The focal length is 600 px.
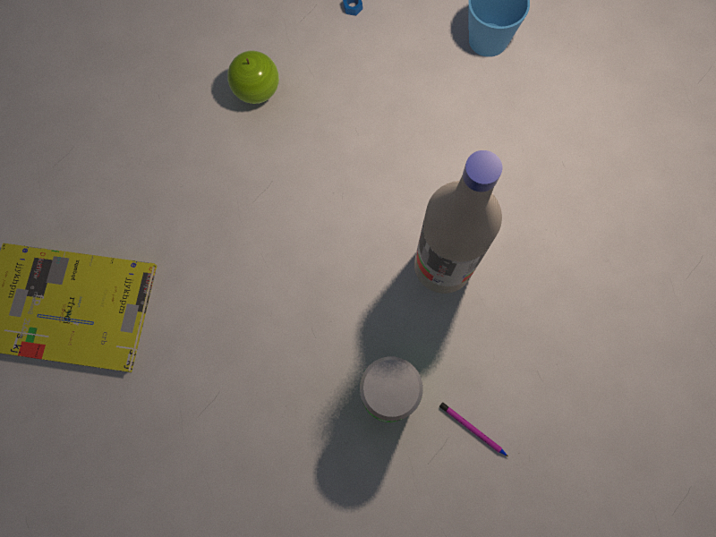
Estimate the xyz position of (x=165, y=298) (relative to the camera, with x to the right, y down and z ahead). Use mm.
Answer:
(-250, 39, 780)

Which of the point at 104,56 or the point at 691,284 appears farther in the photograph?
the point at 104,56

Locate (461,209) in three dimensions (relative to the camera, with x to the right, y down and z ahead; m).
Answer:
(0.095, -0.054, 0.550)

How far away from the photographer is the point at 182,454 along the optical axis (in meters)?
0.73

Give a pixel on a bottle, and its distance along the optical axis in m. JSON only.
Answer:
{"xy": [459, 225], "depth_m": 0.565}

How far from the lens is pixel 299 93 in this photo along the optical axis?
85.3cm

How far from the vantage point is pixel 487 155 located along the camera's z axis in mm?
494

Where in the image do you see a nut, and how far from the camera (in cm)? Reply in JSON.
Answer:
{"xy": [353, 9], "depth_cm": 87.1}

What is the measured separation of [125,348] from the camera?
0.75m

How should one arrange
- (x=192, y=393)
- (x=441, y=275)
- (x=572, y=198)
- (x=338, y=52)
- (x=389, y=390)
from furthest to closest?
(x=338, y=52) → (x=572, y=198) → (x=192, y=393) → (x=441, y=275) → (x=389, y=390)

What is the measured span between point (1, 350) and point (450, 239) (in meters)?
0.58

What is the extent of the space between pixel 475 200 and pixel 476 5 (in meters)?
0.44

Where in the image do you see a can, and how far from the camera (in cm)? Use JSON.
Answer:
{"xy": [390, 389], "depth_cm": 62.2}

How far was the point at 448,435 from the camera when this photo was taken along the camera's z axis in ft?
2.38

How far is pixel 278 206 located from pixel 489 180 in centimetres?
38.6

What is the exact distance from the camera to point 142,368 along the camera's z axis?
75.7 cm

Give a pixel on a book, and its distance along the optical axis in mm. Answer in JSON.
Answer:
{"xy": [72, 306], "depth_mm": 768}

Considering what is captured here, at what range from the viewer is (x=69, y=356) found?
0.75 meters

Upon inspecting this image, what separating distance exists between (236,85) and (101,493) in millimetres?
540

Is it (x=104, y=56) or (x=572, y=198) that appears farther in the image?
(x=104, y=56)

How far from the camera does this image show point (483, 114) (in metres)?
0.84
